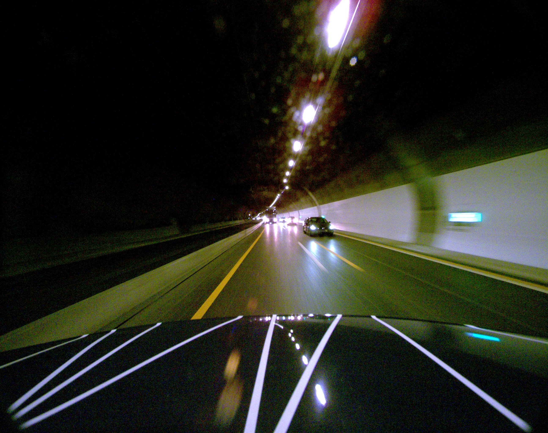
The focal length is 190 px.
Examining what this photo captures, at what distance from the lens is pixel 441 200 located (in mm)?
7957

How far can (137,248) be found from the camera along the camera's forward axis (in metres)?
11.5

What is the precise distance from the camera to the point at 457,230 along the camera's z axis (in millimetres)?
7317

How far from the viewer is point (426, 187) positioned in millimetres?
8620

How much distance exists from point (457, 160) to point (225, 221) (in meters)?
36.4

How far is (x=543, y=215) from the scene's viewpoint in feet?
16.4

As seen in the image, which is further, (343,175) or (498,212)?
(343,175)

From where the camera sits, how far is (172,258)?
8.39 meters

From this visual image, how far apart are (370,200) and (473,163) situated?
24.3ft

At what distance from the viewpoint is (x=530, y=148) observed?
494cm

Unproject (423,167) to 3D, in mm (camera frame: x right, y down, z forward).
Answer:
(6367, -2199, 8249)

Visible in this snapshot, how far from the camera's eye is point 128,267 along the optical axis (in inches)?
277

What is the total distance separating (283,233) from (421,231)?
11.3 metres

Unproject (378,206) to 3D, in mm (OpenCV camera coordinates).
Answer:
(6925, -825, 12822)

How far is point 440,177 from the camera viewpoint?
7.69 metres

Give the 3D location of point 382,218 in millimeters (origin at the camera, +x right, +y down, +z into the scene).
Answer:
(6957, 5, 12506)

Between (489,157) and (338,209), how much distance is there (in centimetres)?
1485

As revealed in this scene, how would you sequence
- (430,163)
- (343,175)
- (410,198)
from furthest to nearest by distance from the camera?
1. (343,175)
2. (410,198)
3. (430,163)

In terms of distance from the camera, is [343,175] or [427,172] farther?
[343,175]

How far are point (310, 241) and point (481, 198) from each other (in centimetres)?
782

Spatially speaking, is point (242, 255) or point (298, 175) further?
point (298, 175)

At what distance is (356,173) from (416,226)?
18.4ft

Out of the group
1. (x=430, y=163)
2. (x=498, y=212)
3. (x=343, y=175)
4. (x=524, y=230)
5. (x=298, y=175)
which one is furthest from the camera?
(x=298, y=175)
